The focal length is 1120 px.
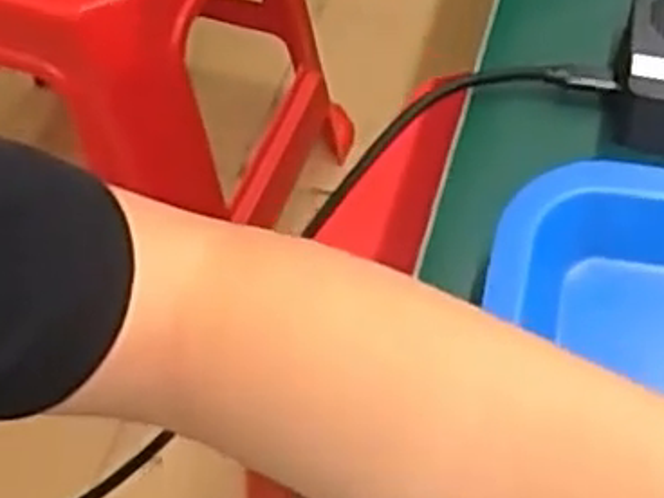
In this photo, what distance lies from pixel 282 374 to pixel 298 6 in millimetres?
909

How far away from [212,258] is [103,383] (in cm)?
4.5

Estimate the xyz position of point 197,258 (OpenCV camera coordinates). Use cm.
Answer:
(-3.9, 0.2, 34.0)

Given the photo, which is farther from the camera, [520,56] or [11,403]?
[520,56]

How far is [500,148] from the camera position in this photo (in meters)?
0.465

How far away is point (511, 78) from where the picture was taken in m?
0.449

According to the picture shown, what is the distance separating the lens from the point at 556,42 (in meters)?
0.456

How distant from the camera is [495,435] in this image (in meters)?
0.282

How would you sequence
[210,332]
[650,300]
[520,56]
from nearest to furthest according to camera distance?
[210,332], [650,300], [520,56]

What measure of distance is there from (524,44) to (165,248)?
0.637ft

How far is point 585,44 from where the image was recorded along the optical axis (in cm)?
45.5

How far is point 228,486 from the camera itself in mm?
1058

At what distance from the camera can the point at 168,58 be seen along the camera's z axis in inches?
39.60

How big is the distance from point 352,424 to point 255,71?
3.695 ft

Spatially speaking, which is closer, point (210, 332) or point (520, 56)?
point (210, 332)

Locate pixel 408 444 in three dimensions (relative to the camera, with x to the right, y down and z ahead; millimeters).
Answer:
(20, 50, 295)

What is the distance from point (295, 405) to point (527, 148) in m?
0.196

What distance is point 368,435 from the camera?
30.1cm

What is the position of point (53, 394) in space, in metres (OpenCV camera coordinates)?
(-0.076, 0.039, 0.331)

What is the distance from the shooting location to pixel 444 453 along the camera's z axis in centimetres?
28.9

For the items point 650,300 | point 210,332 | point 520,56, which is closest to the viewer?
point 210,332

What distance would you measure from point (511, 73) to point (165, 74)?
0.610 m

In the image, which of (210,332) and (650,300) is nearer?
(210,332)
